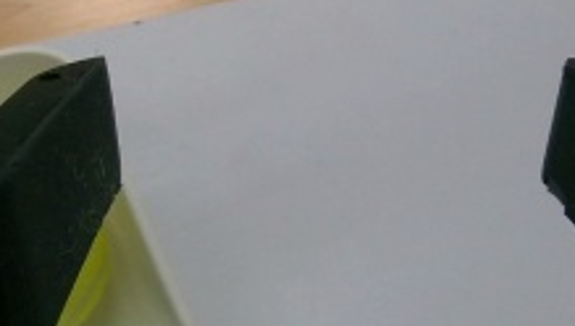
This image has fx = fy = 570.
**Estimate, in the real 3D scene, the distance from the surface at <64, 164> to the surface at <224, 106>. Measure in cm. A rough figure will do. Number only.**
24

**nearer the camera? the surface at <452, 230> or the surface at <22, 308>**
surface at <22, 308>

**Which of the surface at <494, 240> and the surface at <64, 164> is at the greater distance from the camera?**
surface at <494, 240>

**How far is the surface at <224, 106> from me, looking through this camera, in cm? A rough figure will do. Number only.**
32

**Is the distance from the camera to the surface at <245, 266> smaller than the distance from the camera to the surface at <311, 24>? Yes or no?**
yes

